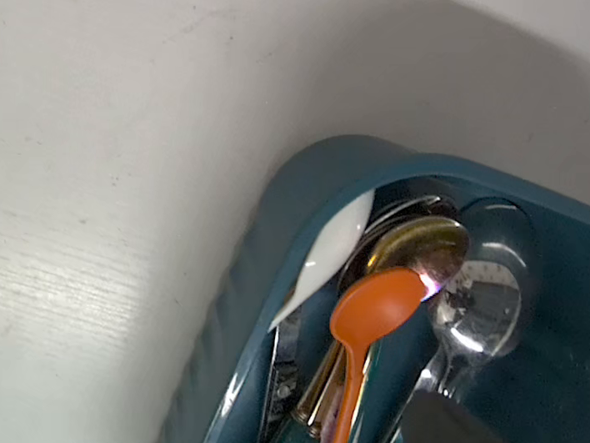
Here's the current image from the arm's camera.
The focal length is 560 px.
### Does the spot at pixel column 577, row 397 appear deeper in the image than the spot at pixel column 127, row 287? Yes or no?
Yes

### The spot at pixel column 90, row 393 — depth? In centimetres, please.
26.8

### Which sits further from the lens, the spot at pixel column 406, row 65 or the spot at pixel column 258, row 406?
spot at pixel column 258, row 406

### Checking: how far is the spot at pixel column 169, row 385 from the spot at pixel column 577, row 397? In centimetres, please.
17.7

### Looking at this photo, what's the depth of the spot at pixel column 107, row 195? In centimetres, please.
23.1

